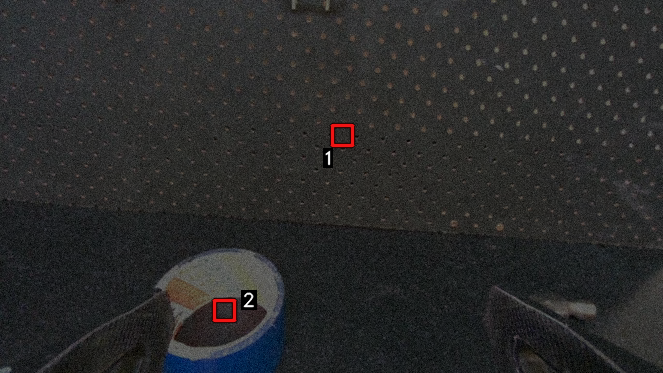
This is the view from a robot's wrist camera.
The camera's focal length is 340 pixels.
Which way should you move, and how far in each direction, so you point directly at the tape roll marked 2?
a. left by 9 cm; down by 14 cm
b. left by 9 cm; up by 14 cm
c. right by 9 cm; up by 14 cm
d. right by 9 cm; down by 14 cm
a. left by 9 cm; down by 14 cm

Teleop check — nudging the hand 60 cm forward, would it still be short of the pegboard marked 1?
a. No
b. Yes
a. No

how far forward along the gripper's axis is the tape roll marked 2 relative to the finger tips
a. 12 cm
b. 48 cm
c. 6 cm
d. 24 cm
a. 12 cm

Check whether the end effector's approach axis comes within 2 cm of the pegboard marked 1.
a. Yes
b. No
b. No

